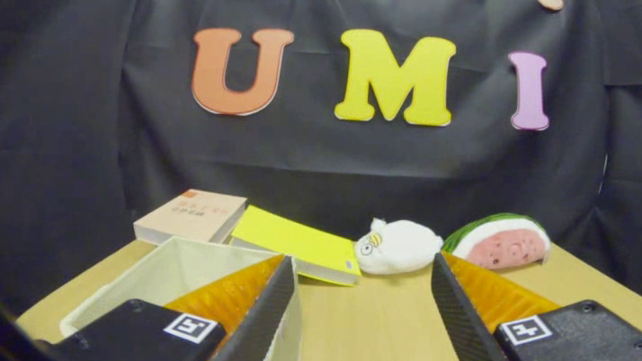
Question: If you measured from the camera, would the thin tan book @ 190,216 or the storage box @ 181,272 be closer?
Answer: The storage box sits closer.

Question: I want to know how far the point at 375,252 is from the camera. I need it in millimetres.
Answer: Depth: 565 mm.

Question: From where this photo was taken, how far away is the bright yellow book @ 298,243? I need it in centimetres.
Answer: It's 57.5 cm away.

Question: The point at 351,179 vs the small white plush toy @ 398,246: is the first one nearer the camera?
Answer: no

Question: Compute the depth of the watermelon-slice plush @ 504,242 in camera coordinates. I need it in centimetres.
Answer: The watermelon-slice plush @ 504,242 sits about 52.5 cm away.

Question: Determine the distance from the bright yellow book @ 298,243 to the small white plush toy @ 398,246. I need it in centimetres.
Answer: Around 19.8 cm, point to point.

